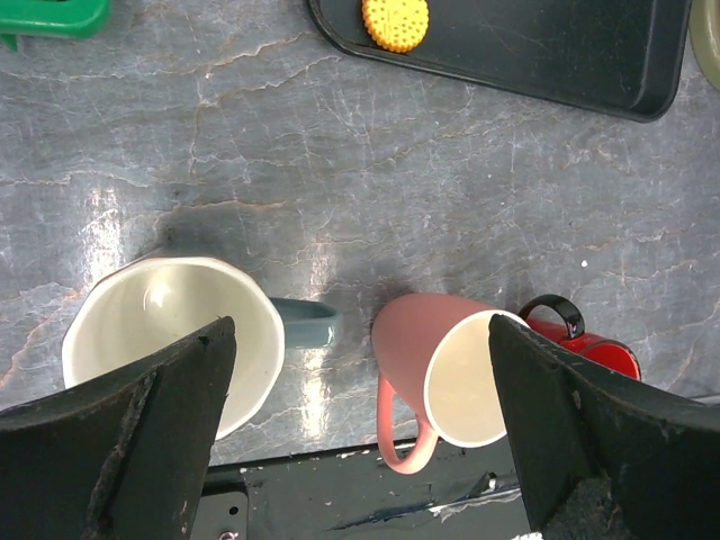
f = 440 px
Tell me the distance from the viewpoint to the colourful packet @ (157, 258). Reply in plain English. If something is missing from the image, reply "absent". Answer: absent
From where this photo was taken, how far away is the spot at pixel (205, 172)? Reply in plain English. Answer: I'd estimate 27.6 centimetres.
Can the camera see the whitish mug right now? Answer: yes
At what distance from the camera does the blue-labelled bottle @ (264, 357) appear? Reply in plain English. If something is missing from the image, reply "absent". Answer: absent
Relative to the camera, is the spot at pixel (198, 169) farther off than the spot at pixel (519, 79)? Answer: no
